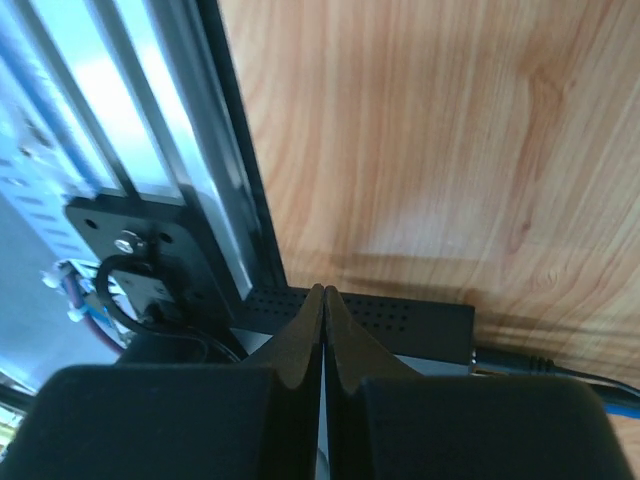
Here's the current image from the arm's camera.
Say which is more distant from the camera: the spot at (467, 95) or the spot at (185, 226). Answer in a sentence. Between the spot at (467, 95) and the spot at (185, 226), the greater distance from the camera belongs to the spot at (185, 226).
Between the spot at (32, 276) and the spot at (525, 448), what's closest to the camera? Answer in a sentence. Between the spot at (32, 276) and the spot at (525, 448), the one more in the foreground is the spot at (525, 448).
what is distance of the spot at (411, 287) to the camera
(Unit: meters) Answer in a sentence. Looking through the camera, the spot at (411, 287) is about 0.151 m away.
